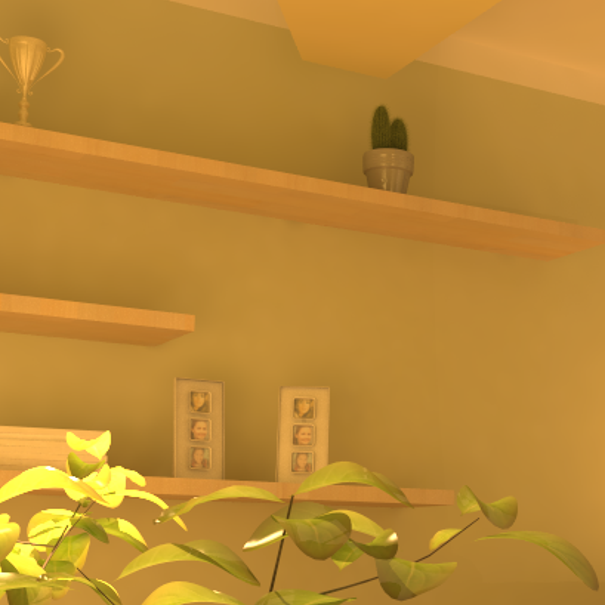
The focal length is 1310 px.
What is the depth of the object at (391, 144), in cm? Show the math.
Endpoints: (384, 105), (369, 186)
True size ≈ 23.3 cm
Apparent size = √((384 - 369)² + (186 - 105)²) = 82 px
Distance from the camera = focal length × true size / apparent size = 1310 × 23.3 / 82 = 372.2 cm
